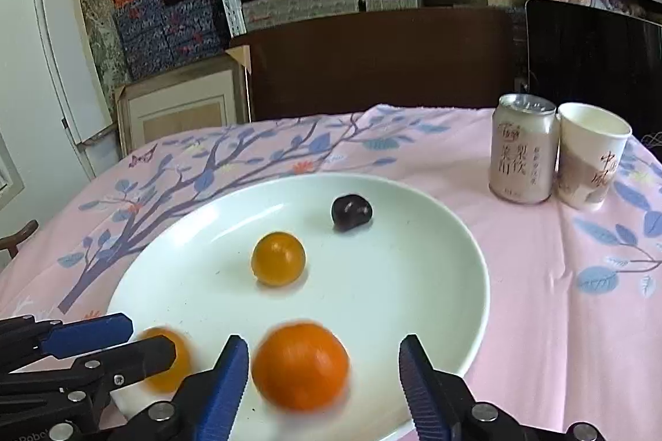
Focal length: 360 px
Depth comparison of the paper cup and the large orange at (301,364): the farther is the paper cup.
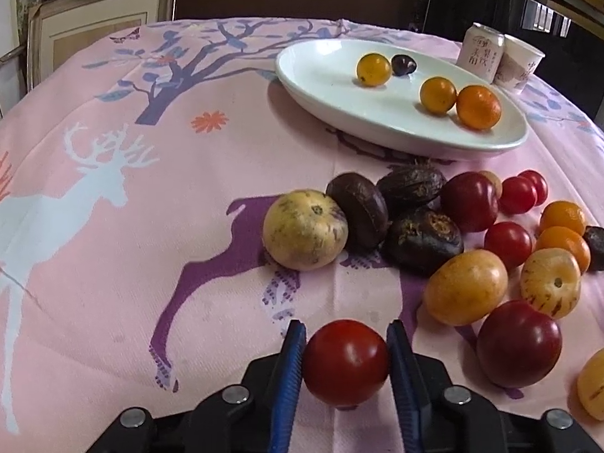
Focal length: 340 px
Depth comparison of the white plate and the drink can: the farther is the drink can.
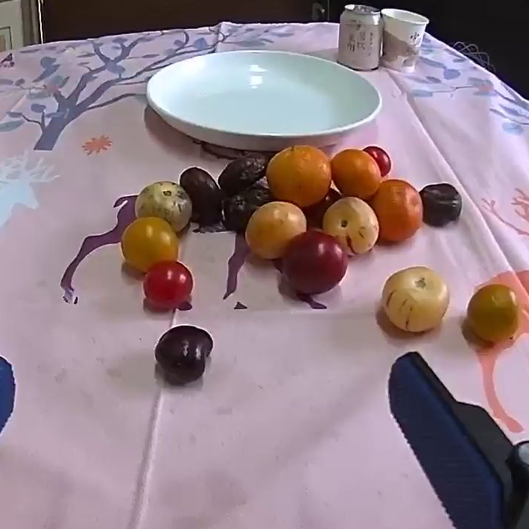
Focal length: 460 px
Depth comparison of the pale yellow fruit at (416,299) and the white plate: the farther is the white plate.
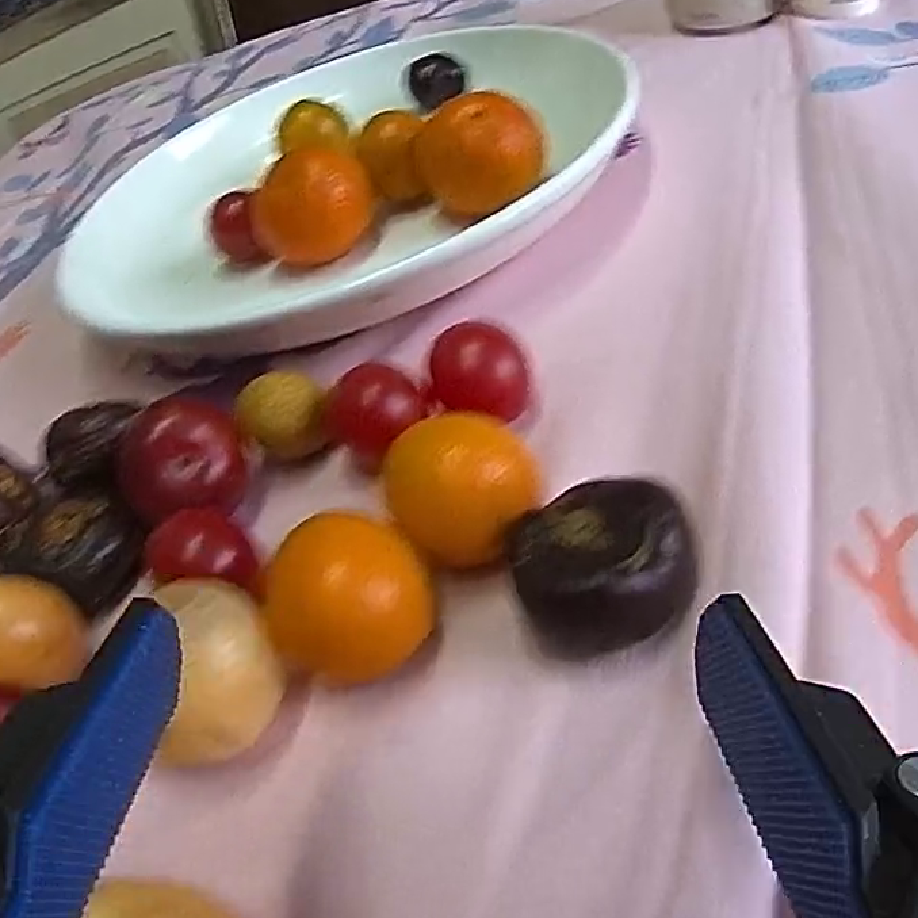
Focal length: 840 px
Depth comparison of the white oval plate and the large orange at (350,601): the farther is the white oval plate.
